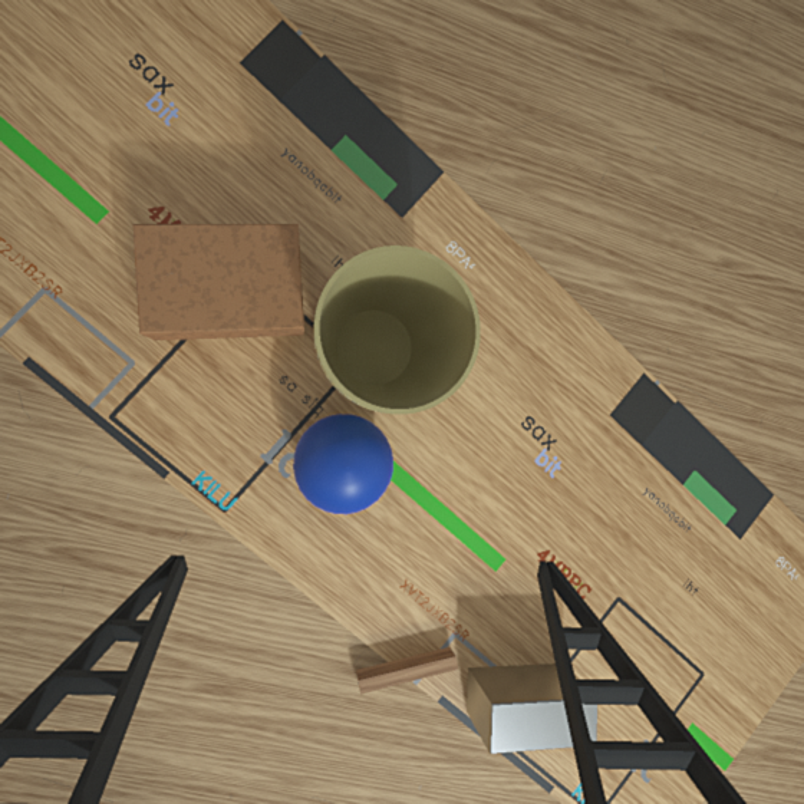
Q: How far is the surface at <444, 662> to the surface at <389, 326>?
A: Around 20.8 cm
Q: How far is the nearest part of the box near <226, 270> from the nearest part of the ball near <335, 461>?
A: Around 5.0 cm
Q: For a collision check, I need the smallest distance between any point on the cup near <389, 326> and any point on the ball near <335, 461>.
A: Around 1.0 cm
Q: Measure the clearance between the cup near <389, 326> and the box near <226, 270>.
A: Around 0.9 cm
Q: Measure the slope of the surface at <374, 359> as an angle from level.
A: Around 0 degrees
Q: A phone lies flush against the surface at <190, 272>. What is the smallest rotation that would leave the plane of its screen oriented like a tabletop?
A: Around 0 degrees
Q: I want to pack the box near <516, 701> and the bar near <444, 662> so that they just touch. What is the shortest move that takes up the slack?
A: Around 1.2 cm
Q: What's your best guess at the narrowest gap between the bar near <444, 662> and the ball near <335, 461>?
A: Around 10.3 cm
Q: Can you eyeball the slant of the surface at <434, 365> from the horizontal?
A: Around 79 degrees
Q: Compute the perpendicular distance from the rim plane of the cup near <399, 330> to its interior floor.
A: Around 8.9 cm
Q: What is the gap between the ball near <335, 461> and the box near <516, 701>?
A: Around 12.9 cm
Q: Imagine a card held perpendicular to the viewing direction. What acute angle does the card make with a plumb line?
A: Around 80 degrees
